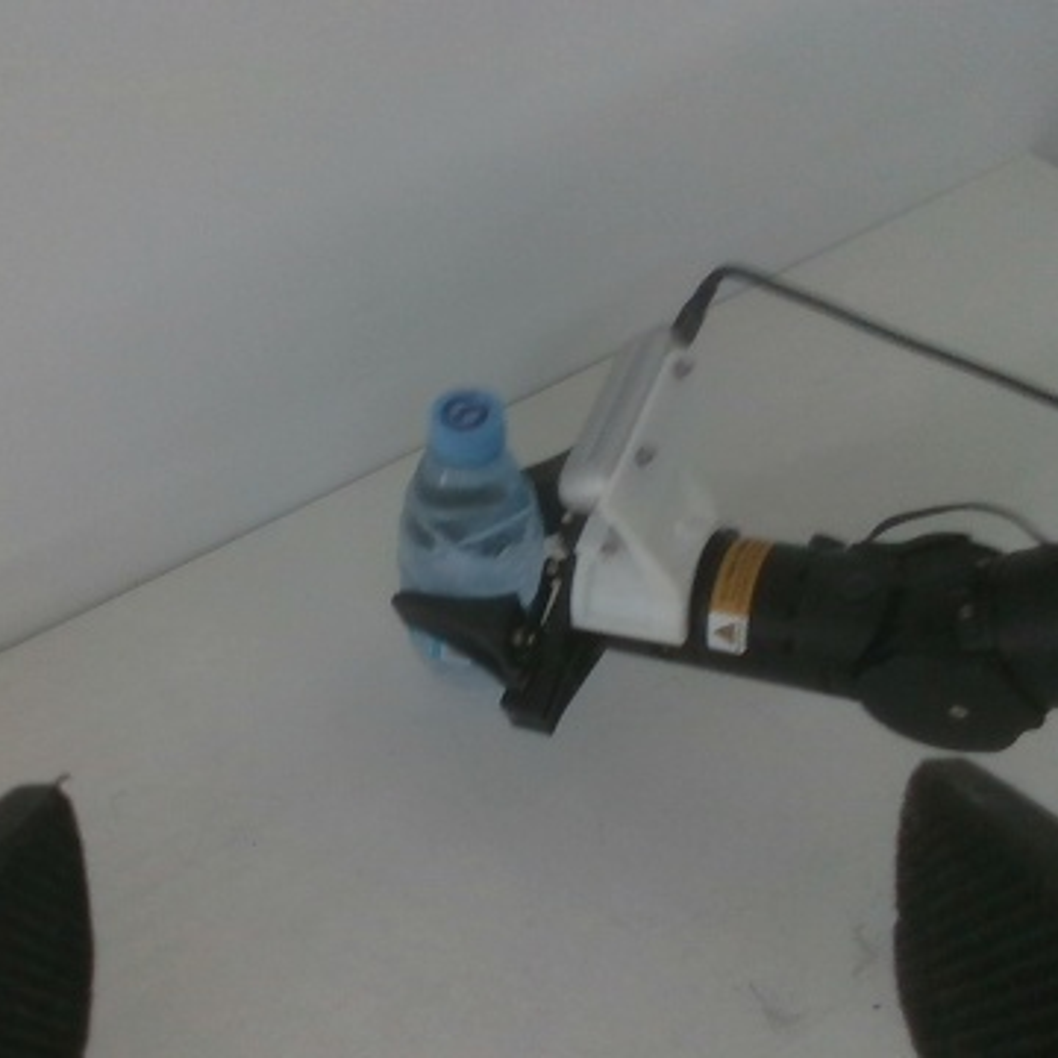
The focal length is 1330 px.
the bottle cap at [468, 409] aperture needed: 3.0 centimetres
